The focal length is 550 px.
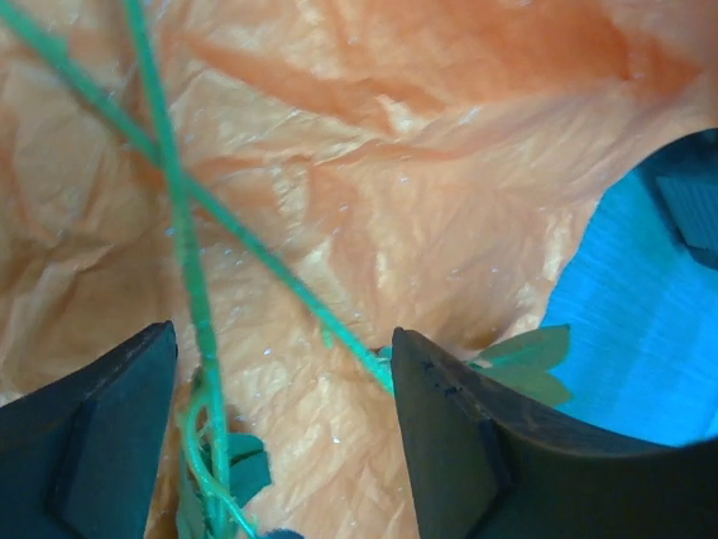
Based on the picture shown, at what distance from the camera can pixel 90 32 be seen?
0.390 feet

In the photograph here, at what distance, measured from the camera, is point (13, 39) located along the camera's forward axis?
0.11 meters

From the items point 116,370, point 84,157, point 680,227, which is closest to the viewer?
point 116,370

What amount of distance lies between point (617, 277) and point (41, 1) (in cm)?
36.1

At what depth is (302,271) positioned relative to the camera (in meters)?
0.19

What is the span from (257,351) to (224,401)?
2.0 centimetres

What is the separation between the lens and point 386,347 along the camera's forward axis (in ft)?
0.76

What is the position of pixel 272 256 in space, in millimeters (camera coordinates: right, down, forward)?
(-28, -4, 175)

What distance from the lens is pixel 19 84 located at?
111 mm

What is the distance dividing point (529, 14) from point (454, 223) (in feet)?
0.27

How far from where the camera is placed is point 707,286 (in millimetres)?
521

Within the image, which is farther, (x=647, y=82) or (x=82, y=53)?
(x=647, y=82)

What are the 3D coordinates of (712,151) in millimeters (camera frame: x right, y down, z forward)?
(191, -64, 322)

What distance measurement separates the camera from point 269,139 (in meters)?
0.16

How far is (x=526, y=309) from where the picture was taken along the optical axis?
299mm

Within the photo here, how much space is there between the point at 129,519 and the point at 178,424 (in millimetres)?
63

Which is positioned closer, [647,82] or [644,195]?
[647,82]

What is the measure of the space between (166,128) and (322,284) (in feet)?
0.26

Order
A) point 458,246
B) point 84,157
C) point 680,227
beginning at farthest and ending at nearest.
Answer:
point 680,227 → point 458,246 → point 84,157

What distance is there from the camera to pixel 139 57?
0.419 ft

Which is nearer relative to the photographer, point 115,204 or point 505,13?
point 115,204

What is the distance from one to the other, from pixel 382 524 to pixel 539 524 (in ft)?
0.74

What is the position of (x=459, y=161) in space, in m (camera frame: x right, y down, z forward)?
(0.039, -0.043, 0.224)
